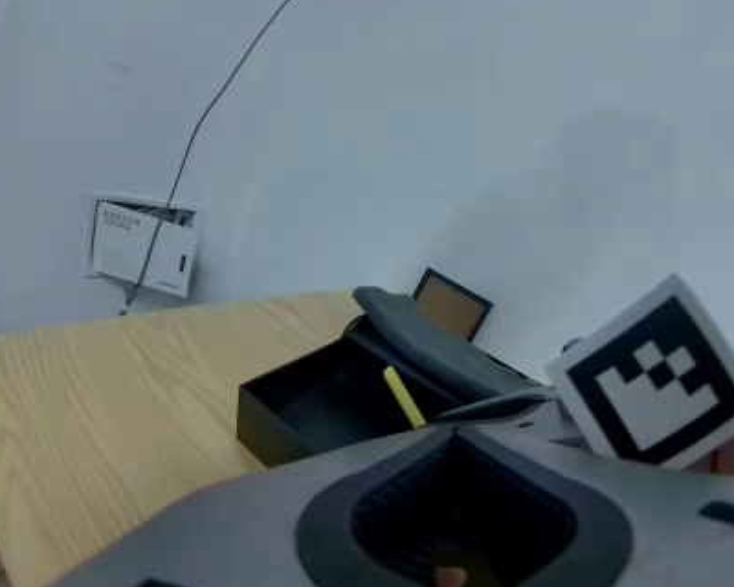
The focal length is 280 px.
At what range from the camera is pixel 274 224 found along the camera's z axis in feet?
2.441

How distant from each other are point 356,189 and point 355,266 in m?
0.173

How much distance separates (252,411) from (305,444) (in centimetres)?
4.6

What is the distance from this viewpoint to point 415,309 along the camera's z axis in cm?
35.8

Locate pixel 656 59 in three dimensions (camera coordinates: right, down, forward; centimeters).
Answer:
(52.6, -48.1, 24.2)

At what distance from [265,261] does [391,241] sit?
0.384 m

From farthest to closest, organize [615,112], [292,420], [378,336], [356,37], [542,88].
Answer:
[356,37] > [542,88] > [615,112] > [378,336] > [292,420]

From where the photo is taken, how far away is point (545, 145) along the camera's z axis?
0.399 metres

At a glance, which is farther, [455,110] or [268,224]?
[268,224]

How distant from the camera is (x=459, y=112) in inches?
18.80

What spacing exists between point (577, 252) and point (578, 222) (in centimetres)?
5.5

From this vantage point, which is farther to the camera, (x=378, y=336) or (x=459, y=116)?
(x=459, y=116)

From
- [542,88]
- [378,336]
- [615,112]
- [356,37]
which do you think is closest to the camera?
[378,336]

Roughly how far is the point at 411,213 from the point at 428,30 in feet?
1.514

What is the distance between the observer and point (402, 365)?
0.831ft

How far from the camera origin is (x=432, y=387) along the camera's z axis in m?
0.237

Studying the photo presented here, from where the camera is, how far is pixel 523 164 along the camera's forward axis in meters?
0.425

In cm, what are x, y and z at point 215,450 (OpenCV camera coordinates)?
(-11.6, 11.3, 18.9)

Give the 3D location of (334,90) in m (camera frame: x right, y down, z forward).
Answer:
(-0.107, -0.506, 0.624)

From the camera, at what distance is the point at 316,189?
0.665 metres

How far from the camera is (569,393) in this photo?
83 millimetres

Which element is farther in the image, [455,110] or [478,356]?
[455,110]

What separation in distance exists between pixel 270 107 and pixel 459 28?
21.46 inches
